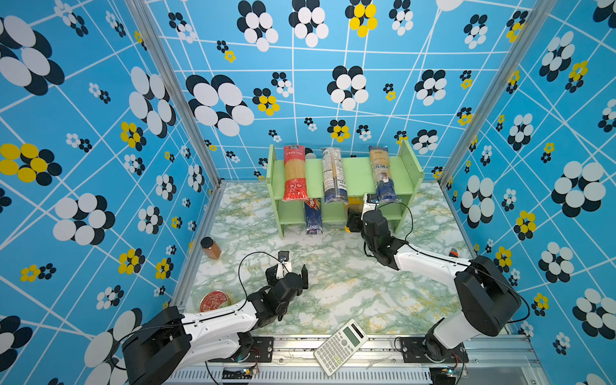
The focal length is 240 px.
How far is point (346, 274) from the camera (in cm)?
91.2
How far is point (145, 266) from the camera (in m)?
0.762
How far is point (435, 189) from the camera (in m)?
1.187
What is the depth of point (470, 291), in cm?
44.6
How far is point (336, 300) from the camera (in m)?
0.848
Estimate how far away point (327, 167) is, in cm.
84.6
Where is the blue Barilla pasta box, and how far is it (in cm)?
(313, 217), 88.0 cm
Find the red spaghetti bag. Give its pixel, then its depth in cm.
(295, 185), 77.7 cm
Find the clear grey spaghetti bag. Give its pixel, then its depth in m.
(335, 186), 0.785 m
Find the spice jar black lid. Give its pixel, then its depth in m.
(206, 242), 0.897 m
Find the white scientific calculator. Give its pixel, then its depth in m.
(331, 356), 0.728 m
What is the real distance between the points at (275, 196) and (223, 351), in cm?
45.5
